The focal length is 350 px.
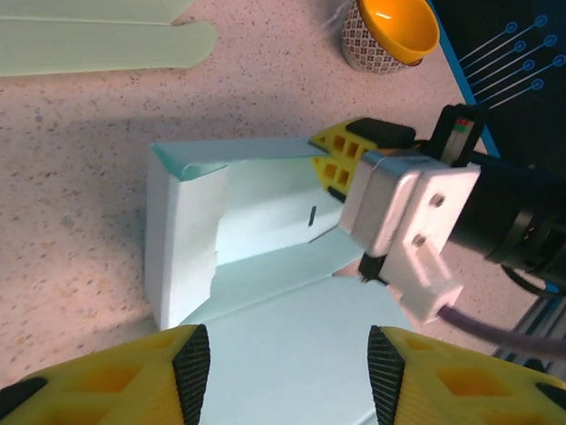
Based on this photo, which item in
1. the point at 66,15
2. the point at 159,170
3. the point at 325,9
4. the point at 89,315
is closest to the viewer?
the point at 159,170

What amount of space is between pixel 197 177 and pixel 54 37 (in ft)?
0.553

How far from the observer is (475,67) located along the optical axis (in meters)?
0.665

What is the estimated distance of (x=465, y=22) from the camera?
0.663 m

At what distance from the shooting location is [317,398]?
0.740ft

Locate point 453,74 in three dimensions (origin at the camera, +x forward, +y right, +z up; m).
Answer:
(0.653, 0.319, 0.258)

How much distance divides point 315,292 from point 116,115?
20.3 cm

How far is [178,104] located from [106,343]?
187 millimetres

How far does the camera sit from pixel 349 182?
0.227m

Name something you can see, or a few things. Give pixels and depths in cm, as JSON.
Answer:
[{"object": "raised white-blue walls", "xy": [184, 232], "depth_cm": 18.2}]

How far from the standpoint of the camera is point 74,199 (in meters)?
0.227

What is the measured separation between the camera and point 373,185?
0.148 meters

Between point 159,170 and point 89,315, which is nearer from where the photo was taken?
point 159,170

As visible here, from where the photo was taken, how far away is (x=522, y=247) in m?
0.185

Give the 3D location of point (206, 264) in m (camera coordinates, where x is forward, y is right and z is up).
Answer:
(0.215, -0.047, -0.032)

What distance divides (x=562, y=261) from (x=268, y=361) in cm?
17.7

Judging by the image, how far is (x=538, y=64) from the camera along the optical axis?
59.4 centimetres

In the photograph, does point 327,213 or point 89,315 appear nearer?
point 89,315
